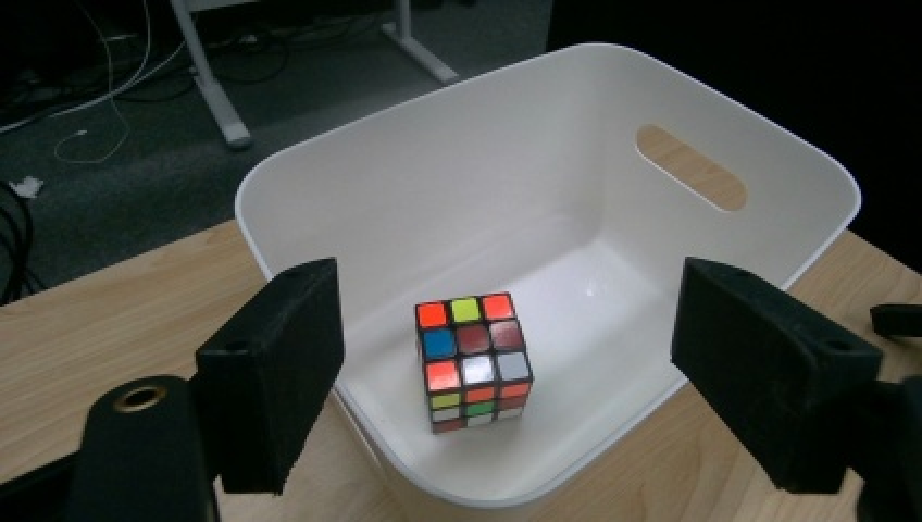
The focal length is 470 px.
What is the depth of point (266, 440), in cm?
6.8
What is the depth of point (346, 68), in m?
1.72
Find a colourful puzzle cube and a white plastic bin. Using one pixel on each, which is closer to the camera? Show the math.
Colourful puzzle cube: pixel (479, 377), depth ≈ 24.3 cm
White plastic bin: pixel (486, 190), depth ≈ 32.9 cm
Depths: 24.3 < 32.9
Closer: colourful puzzle cube
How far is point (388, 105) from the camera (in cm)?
159.8
